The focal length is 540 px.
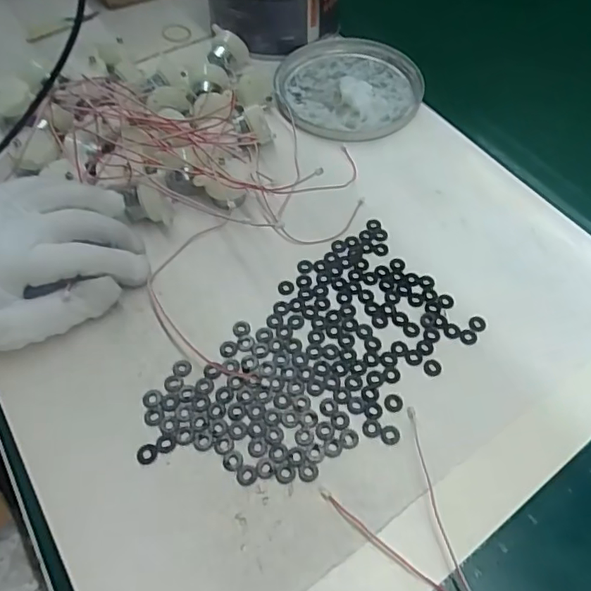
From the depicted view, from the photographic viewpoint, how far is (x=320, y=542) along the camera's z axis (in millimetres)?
279

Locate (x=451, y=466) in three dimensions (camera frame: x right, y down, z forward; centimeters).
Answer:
(8.6, 9.3, 29.7)

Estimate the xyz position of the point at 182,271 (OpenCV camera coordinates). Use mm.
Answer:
(-75, -17, 372)

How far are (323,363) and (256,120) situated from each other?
19.4 centimetres

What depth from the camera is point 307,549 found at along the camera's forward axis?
0.910ft

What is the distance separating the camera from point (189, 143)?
0.383m

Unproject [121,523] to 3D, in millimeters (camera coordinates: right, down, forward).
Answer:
(-85, 113, 285)

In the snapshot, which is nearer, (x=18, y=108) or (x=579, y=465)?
(x=579, y=465)

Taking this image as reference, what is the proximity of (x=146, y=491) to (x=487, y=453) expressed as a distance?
0.183 metres

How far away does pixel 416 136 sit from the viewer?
0.434 metres

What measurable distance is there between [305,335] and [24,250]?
0.173 m

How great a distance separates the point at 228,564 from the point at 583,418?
0.210m

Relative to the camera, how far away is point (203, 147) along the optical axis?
1.263 ft

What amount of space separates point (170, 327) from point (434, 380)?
6.51 inches

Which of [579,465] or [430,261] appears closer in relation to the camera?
[579,465]

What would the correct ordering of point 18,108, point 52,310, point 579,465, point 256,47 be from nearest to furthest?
point 579,465 < point 52,310 < point 18,108 < point 256,47

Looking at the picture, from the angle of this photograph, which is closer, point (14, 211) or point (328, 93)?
point (14, 211)

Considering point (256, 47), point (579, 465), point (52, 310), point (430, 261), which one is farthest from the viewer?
point (256, 47)

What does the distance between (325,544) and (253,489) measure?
46mm

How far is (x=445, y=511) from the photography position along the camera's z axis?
28.6 cm

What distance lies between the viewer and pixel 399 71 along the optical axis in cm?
48.0

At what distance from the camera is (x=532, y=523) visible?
0.917ft

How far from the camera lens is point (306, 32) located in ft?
1.549
